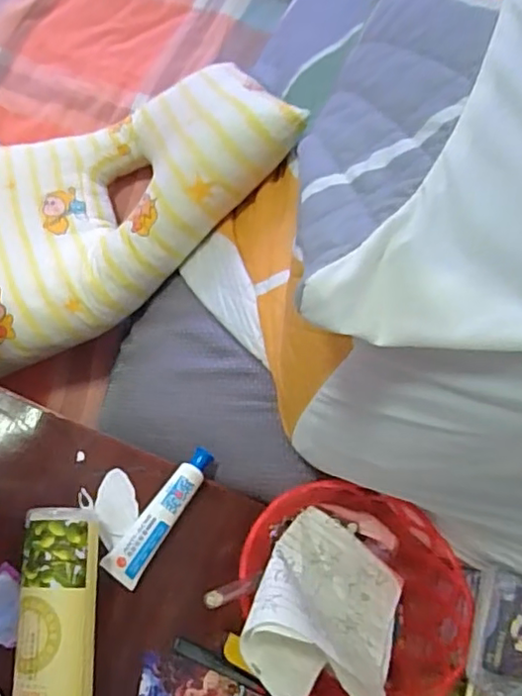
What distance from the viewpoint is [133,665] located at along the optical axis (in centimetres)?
48.2

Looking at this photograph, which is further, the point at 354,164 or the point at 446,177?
the point at 354,164

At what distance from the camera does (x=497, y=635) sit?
436mm

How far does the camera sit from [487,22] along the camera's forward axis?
360mm

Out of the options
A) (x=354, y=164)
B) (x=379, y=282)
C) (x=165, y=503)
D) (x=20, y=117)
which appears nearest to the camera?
(x=379, y=282)

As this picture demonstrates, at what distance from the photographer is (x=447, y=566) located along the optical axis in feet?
1.57

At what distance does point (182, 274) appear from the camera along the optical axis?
2.232 ft

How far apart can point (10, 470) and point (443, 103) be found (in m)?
0.42

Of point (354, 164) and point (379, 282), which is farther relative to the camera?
point (354, 164)

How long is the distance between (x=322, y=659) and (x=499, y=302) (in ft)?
0.90

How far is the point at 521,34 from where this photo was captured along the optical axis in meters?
0.34

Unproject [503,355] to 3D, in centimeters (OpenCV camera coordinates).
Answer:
(9.3, 0.3, 27.6)

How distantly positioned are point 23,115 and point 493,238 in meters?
0.81

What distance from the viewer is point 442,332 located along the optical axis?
283 mm

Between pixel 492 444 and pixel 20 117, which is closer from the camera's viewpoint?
pixel 492 444

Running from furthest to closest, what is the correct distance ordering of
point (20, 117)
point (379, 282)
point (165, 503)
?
point (20, 117)
point (165, 503)
point (379, 282)

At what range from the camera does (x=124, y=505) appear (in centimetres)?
52.0

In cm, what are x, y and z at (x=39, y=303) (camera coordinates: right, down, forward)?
(-25.4, -5.1, 66.1)

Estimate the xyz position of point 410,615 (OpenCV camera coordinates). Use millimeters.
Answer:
(111, 213, 527)

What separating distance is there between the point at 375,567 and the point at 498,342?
280mm

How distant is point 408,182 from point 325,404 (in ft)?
0.47

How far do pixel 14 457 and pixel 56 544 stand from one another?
0.359ft

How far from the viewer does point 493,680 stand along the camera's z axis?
420 millimetres
